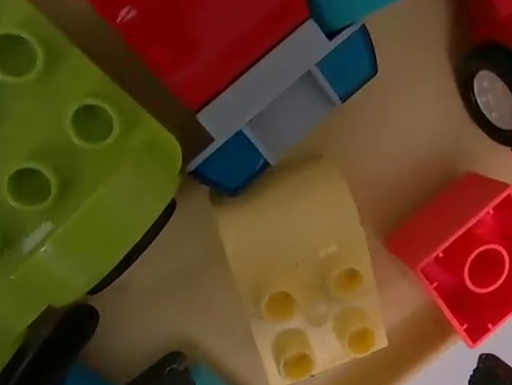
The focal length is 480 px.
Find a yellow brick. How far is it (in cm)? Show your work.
Pixel: (294, 239)
Edge pixels: (239, 289), (366, 247)
Size in pixels = √((366 - 239)² + (289 - 247)²) = 134 px
Actual size ≈ 3.1 cm
Depth = focal length × actual size / size in pixels = 480 × 3.1 / 134 = 11.1 cm
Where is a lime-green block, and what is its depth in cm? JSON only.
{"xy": [51, 169], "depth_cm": 8.4}
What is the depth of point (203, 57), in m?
0.089
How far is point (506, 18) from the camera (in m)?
0.107
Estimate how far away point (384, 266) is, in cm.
13.6
